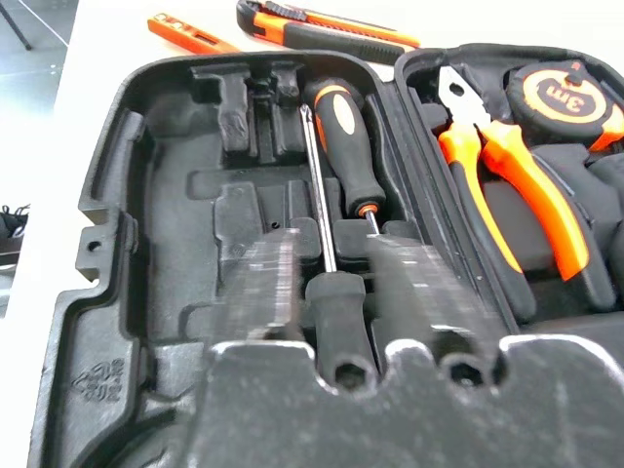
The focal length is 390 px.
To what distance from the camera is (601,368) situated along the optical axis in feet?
0.128

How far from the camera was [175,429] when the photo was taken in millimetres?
126

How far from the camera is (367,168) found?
0.183 m

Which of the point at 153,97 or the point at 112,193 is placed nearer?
the point at 112,193

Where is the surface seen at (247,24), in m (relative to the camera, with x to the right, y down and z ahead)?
(-0.043, -0.148, 0.274)

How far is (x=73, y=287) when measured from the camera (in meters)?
0.166

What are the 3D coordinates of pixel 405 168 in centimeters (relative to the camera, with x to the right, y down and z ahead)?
(4.5, -3.0, 17.9)

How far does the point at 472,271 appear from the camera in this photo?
150 mm

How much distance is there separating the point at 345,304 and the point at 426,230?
71mm

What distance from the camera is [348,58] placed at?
22.2 cm

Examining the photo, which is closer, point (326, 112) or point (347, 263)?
point (347, 263)

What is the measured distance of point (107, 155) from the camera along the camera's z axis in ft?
0.582

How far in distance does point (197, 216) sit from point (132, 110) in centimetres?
6.9

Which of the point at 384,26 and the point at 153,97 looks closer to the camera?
the point at 153,97

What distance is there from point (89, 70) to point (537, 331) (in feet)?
0.965

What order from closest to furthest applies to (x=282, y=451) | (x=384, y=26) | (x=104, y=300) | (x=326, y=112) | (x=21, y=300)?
(x=282, y=451)
(x=104, y=300)
(x=21, y=300)
(x=326, y=112)
(x=384, y=26)

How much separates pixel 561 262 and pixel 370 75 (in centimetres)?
13.4

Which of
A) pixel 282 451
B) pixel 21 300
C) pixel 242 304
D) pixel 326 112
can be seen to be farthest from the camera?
pixel 326 112

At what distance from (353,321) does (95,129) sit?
0.661 feet

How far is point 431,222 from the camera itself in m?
0.163

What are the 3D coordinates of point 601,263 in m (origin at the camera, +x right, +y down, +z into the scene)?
(0.122, 0.013, 0.160)

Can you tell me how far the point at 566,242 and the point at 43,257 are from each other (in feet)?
0.764

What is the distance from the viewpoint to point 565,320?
15.1 centimetres
